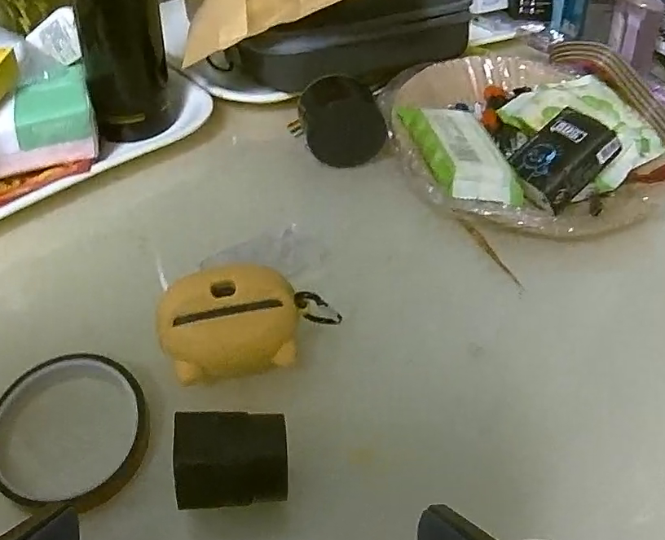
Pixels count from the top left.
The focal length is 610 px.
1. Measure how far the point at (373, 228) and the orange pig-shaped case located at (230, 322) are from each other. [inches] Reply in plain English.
The distance from the point at (373, 228) to the orange pig-shaped case located at (230, 322) is 5.5 inches.
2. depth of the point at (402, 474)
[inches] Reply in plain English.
The depth of the point at (402, 474) is 10.6 inches.
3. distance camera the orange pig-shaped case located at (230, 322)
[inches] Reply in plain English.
The orange pig-shaped case located at (230, 322) has a depth from the camera of 11.2 inches.
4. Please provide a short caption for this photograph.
Assorted small items on a cluttered table
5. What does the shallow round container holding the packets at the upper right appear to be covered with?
It appears to be covered with clear, crinkled plastic.
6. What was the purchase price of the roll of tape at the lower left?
The photo does not show its price.
